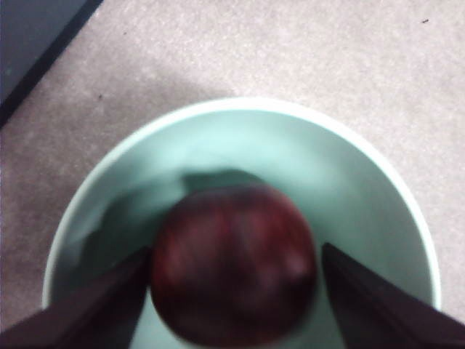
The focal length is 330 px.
Q: Distance from the end of the fingers to the plum located at (234,263), please. Answer in centimetres. No need to be exact.
A: The plum located at (234,263) is located 3 cm from the end effector's fingertips.
